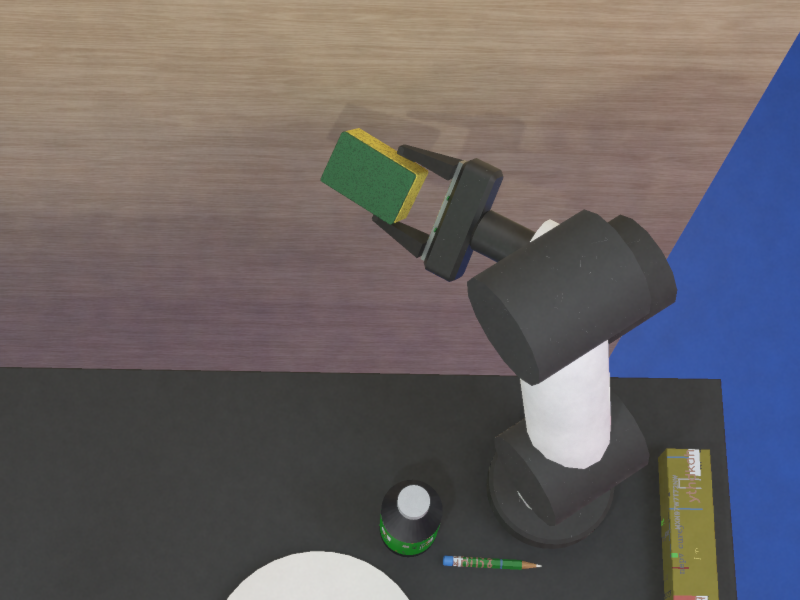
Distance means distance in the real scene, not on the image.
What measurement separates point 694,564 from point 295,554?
0.397 metres

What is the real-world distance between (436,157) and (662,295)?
0.248 m

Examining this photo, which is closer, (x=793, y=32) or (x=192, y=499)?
(x=793, y=32)

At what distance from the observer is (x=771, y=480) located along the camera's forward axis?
7.534 feet

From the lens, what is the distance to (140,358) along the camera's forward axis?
222.3 cm

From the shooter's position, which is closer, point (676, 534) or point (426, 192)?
point (676, 534)

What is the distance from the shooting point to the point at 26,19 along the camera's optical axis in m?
1.249

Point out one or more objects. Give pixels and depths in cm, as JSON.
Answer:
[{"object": "pencil", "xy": [487, 563], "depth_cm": 138.7}]

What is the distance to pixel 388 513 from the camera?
4.272 ft

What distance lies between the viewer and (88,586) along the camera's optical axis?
4.513 feet

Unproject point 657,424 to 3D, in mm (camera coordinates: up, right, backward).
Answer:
(-132, 272, -1451)

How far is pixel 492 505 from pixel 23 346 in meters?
1.042

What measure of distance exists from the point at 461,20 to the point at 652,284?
11.60 inches

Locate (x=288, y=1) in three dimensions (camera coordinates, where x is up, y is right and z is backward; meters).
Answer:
(0.265, -0.099, -1.217)

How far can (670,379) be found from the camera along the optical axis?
57.82 inches

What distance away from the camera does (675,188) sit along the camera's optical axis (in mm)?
1585

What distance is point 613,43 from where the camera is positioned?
1280 millimetres

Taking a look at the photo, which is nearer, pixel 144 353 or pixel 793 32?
pixel 793 32
